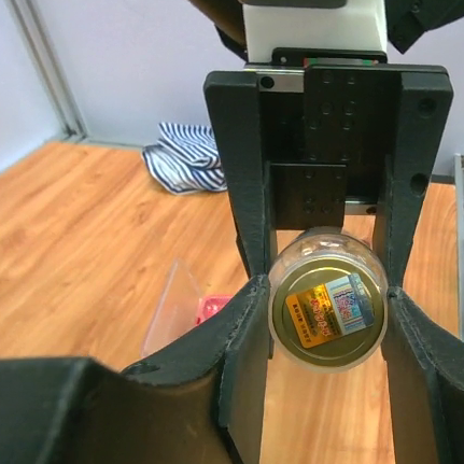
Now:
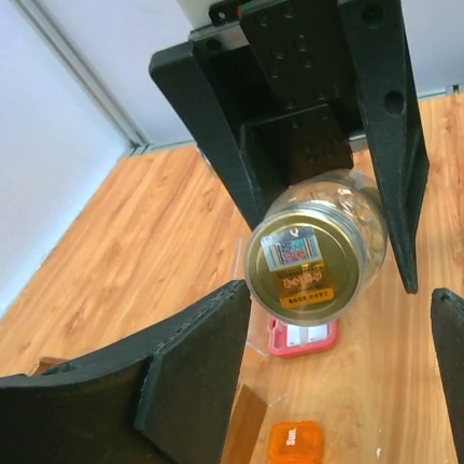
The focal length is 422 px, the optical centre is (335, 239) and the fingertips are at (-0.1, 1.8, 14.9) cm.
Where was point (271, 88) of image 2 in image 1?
[305, 137]
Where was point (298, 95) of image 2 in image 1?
[325, 150]
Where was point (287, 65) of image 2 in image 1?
[328, 122]
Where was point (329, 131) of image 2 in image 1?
[335, 190]
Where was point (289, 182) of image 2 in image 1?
[281, 226]
